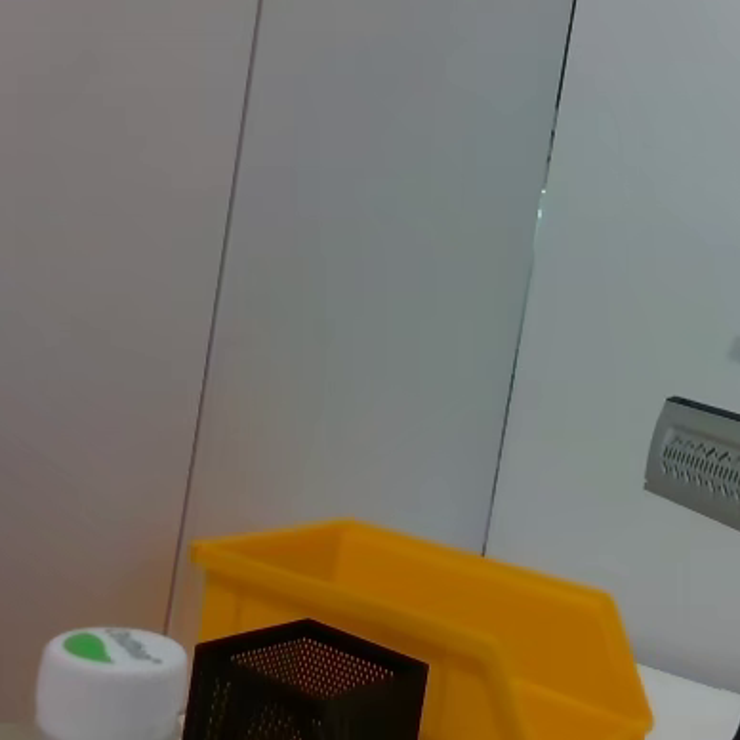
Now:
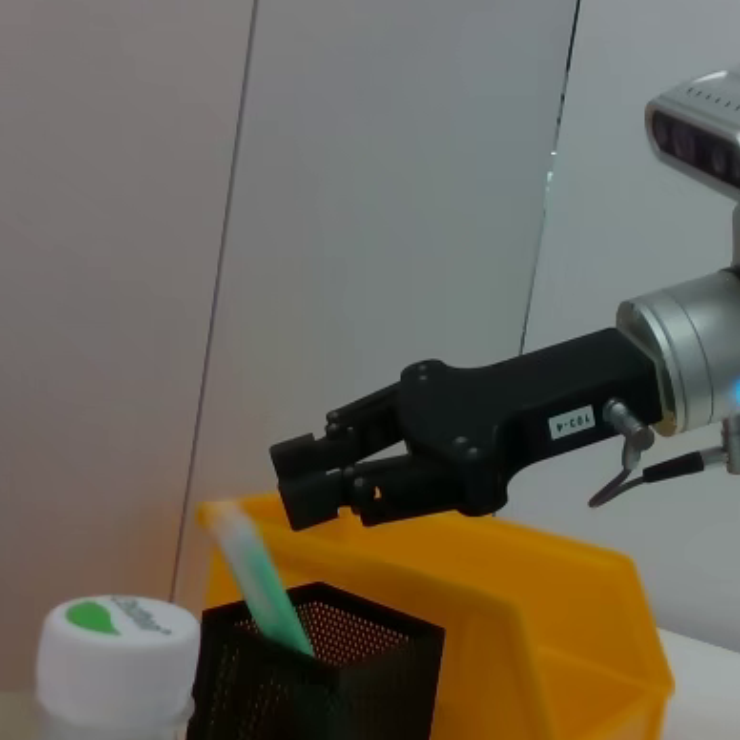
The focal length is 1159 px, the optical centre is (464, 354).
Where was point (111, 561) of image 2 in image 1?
[107, 596]
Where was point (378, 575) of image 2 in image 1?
[365, 610]
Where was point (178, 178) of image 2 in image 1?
[177, 226]
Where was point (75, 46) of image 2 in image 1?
[81, 103]
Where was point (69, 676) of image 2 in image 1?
[67, 701]
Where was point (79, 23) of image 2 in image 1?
[85, 81]
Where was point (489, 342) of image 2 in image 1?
[479, 382]
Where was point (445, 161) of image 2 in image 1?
[437, 207]
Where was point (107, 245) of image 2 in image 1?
[108, 290]
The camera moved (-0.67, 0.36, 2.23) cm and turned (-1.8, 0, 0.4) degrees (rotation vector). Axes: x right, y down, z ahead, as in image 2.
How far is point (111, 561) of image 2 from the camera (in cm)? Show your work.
In image 1: (107, 596)
Lens distortion: small
Corrected for the turn = (107, 596) rotated by (1.8, 0, -0.4) degrees = (111, 561)
Shift in x = 111 - 111 = 0 px, too small to triangulate
Depth ≈ 58.7 cm
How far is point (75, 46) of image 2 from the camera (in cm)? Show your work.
In image 1: (81, 103)
Lens distortion: small
Corrected for the turn = (81, 103) rotated by (1.8, 0, -0.4) degrees = (76, 67)
Shift in y = 67 - 46 = 21 px
Pixels from centre = 67 - 354 = -287 px
Depth = (focal length * move down - pixels from centre * move ahead) / shift = (1159 * 0.36 - (-287) * 2.23) / 21 = (417.24 - (-640.01)) / 21 = 1057.25 / 21 = 50.3 cm
